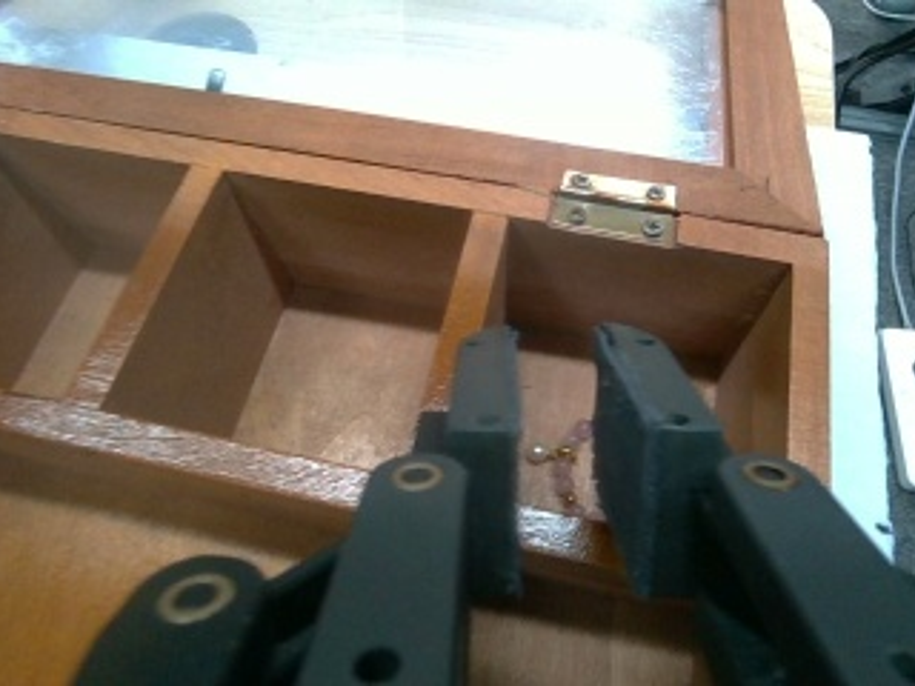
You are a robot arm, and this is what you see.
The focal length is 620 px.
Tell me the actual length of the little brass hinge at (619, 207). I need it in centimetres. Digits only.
2.6

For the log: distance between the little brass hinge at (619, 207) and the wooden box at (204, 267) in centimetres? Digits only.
9.0

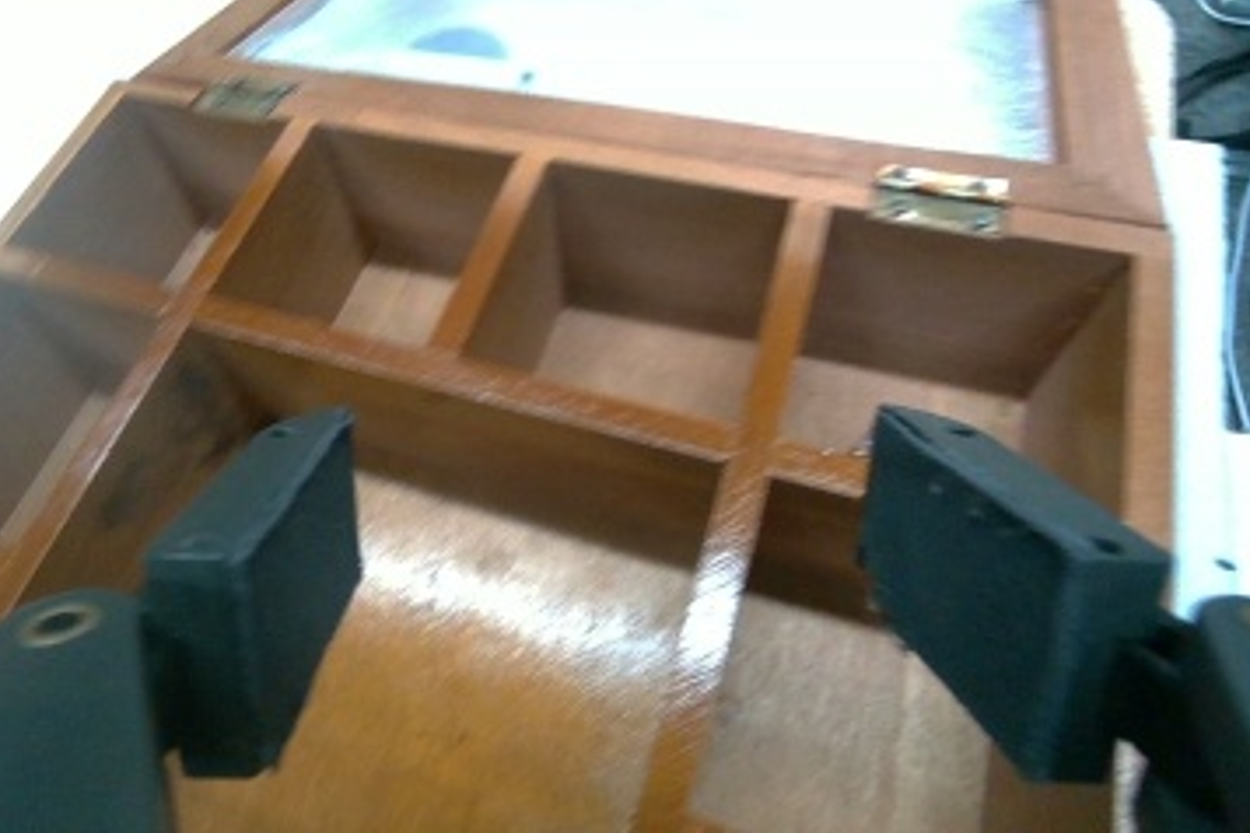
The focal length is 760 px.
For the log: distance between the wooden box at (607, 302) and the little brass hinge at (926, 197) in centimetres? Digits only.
8.3

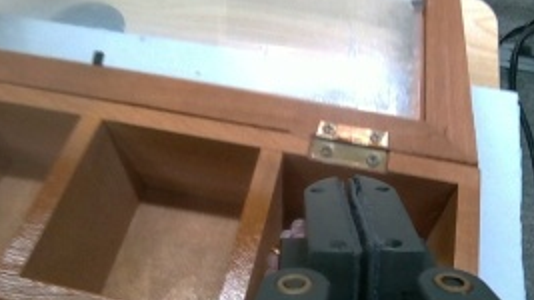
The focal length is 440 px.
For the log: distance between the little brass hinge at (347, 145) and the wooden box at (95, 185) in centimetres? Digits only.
8.8

